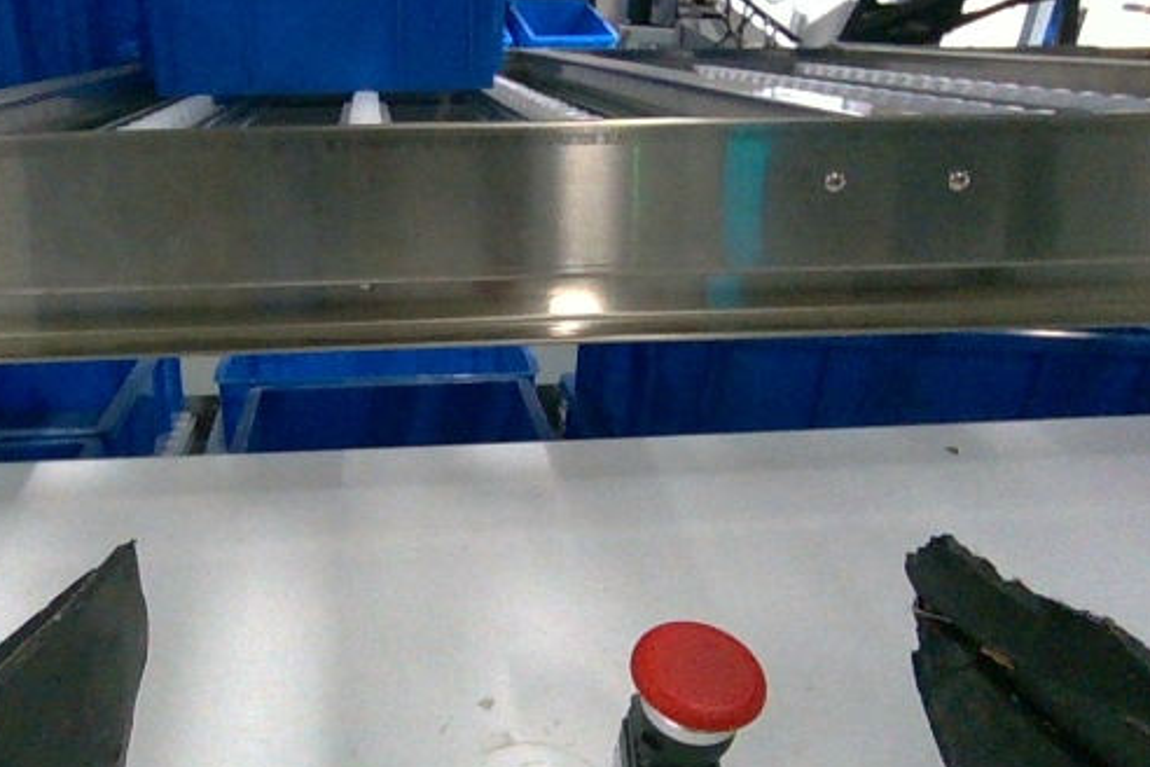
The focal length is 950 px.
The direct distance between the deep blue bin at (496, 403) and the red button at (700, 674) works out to 0.866m.
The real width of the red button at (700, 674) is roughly 0.037m.
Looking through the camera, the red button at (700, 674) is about 0.265m away.
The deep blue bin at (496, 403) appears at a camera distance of 1.128m.
